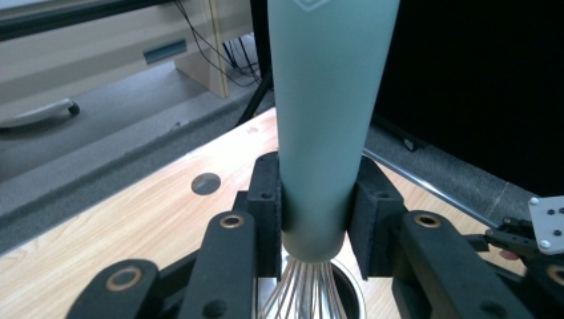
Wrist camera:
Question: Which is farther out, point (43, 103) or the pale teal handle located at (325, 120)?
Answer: point (43, 103)

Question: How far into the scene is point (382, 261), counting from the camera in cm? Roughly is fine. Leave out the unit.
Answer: 8

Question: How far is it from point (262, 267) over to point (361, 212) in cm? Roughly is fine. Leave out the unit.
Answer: 3

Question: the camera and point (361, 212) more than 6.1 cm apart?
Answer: Yes

